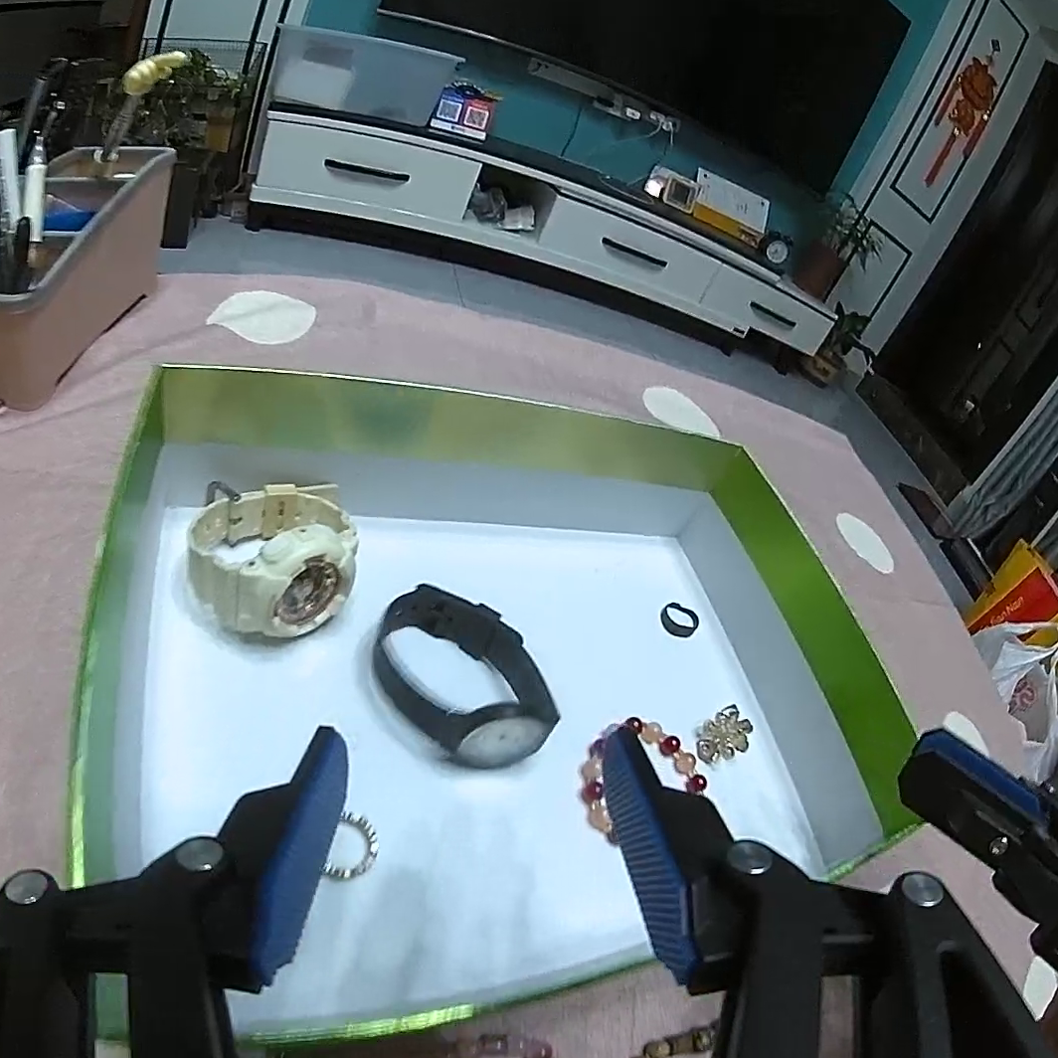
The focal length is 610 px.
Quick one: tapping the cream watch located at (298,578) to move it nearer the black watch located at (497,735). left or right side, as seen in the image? left
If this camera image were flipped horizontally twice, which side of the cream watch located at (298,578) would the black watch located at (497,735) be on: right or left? right
